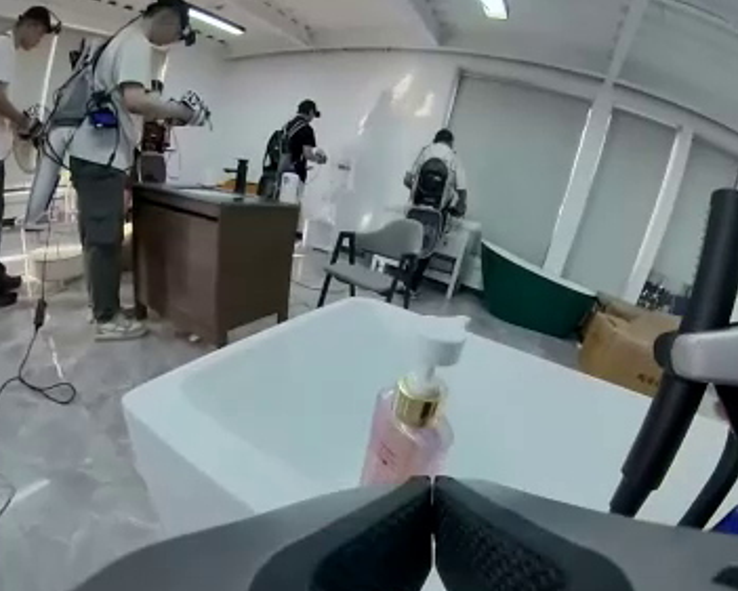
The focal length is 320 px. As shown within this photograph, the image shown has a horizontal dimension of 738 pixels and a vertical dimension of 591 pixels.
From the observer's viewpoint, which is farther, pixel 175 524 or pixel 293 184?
pixel 293 184

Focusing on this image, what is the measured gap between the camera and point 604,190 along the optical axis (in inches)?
109.67

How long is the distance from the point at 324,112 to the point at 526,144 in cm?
264.0

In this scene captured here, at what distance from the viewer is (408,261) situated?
1.702 m

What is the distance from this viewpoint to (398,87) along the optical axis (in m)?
3.551

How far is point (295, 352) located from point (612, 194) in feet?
11.977

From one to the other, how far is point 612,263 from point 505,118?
2.050 metres

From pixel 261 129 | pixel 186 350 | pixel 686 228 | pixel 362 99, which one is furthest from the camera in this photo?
pixel 261 129

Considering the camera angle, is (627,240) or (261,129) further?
(261,129)

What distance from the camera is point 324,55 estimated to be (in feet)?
12.906

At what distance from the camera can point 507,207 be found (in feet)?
10.918

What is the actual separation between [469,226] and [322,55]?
3249mm

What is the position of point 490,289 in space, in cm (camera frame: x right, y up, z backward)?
(120.7, 7.2, -300.3)

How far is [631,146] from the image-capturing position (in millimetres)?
2547

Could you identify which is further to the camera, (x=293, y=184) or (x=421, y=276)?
(x=421, y=276)

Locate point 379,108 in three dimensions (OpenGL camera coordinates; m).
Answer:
(0.067, 2.337, -3.706)

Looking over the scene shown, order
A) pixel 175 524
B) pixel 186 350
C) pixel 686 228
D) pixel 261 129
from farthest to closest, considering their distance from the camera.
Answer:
pixel 261 129, pixel 686 228, pixel 186 350, pixel 175 524

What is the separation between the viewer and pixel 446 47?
302.5 cm

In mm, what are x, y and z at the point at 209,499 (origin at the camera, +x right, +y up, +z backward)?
(-212, -251, -348)

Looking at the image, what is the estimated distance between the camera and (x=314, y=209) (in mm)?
4315

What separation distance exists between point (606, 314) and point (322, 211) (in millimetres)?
3488

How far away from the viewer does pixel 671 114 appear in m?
2.162

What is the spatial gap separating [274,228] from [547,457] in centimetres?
138.0
